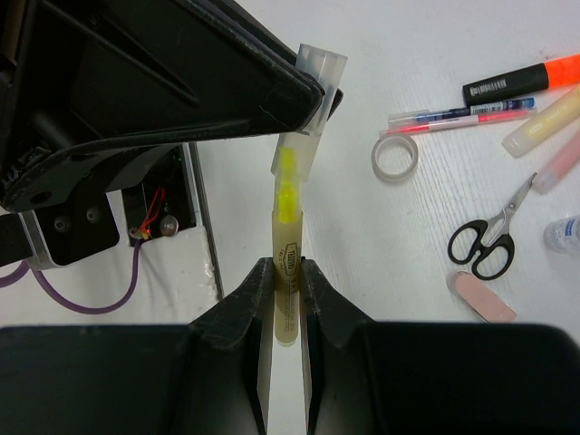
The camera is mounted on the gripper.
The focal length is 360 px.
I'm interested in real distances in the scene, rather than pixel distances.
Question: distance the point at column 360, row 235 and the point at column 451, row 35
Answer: 242 millimetres

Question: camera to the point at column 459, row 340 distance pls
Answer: 32 millimetres

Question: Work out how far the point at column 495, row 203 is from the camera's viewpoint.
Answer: 359 millimetres

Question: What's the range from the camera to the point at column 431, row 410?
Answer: 29 millimetres

